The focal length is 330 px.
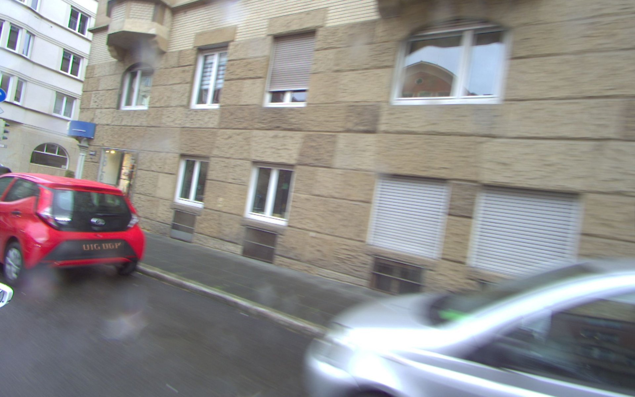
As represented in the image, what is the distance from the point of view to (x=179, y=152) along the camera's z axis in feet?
32.3

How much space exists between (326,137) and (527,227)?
414 cm

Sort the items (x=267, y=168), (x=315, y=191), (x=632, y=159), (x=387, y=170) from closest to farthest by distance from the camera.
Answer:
(x=632, y=159), (x=387, y=170), (x=315, y=191), (x=267, y=168)

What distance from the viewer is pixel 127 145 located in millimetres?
11261

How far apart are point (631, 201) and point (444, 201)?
8.26 ft

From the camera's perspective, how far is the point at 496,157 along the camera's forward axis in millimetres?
5489

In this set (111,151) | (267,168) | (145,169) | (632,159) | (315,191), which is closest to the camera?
(632,159)

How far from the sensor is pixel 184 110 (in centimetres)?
984

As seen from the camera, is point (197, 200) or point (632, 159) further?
point (197, 200)

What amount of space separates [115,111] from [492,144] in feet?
40.3

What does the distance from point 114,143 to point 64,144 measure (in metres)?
18.7

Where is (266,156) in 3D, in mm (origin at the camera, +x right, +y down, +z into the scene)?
(-1291, -1208, 8036)

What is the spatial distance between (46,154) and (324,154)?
31987 millimetres

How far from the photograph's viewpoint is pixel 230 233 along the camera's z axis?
27.7ft

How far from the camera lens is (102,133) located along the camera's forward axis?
12.3m

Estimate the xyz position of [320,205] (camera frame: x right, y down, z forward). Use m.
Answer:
(0.03, -0.04, 7.16)

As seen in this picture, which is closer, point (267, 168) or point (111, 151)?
point (267, 168)

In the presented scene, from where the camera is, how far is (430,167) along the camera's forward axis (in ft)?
19.9

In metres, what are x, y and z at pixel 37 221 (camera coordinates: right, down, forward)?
(-3.67, 0.17, 4.25)

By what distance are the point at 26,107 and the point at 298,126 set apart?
1032 inches

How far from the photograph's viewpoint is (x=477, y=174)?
564cm

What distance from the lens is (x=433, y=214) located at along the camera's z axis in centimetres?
608

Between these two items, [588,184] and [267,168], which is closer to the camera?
[588,184]
